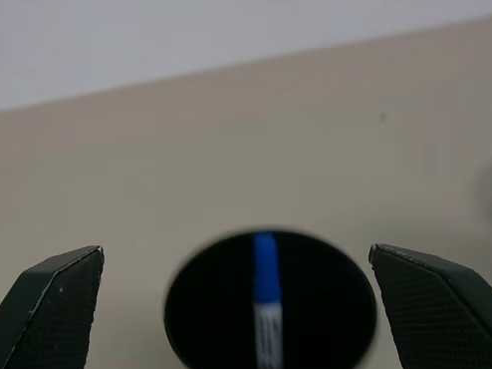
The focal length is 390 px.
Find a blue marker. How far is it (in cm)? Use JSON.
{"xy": [263, 293], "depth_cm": 16.6}
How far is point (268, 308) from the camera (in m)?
0.166
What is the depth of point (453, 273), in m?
0.074
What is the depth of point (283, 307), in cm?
19.5
